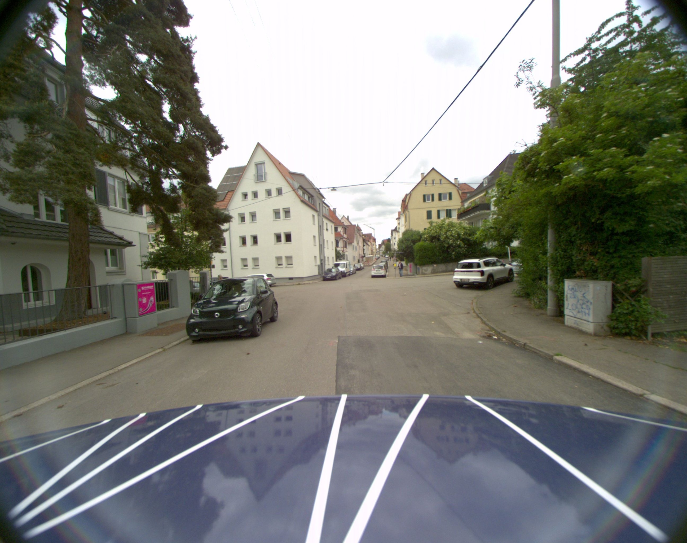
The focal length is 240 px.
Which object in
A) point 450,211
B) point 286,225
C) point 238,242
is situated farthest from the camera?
point 450,211

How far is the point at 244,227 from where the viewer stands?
2994cm

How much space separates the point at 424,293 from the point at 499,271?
4498 millimetres

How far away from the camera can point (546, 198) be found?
5244mm

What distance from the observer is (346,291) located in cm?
1678

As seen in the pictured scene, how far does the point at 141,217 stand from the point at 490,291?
20439 mm

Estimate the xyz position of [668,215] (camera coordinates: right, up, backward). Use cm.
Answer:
(573, 103, -427)

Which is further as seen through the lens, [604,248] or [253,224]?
[253,224]

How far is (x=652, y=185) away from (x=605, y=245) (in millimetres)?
1871

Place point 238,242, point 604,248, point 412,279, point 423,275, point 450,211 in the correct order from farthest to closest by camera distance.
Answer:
point 450,211 → point 238,242 → point 423,275 → point 412,279 → point 604,248

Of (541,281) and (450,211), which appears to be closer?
(541,281)

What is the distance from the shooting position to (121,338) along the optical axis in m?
6.51

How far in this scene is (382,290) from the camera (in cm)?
1607

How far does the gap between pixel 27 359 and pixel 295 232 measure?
2454 cm

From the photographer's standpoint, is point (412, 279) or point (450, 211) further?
point (450, 211)

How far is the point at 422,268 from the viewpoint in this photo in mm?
26817

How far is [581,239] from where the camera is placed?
5243 millimetres

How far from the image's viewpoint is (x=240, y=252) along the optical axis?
3035 centimetres

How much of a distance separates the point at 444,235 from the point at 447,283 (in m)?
10.3

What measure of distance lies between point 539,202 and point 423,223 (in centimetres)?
4122

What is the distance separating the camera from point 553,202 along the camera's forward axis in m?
4.98

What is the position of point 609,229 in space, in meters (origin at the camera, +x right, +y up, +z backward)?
(4.79, 0.80, -4.37)

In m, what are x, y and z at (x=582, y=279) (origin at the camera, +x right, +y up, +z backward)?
(5.52, -0.12, -5.59)
